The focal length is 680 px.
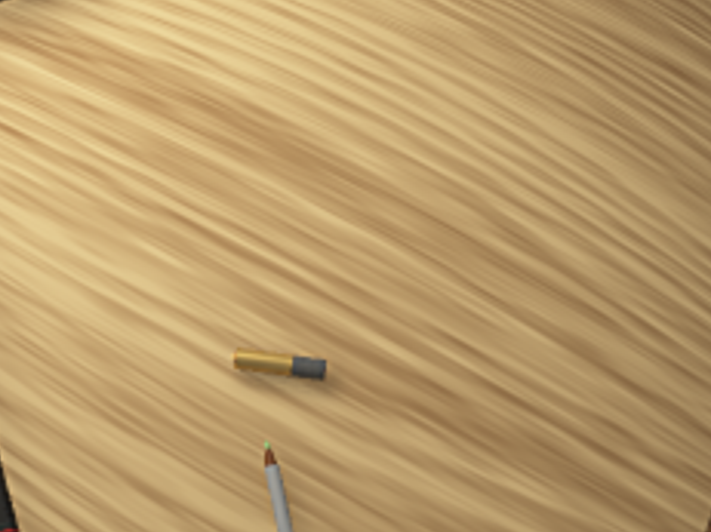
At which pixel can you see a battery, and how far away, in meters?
(278, 364), 0.322 meters

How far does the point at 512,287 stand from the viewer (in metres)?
0.368

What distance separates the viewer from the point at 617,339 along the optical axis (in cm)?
36.5

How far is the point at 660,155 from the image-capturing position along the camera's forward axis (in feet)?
1.398

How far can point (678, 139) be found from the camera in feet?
1.428

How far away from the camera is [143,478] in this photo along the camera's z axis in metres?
0.300

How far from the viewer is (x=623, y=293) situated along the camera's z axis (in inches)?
14.88
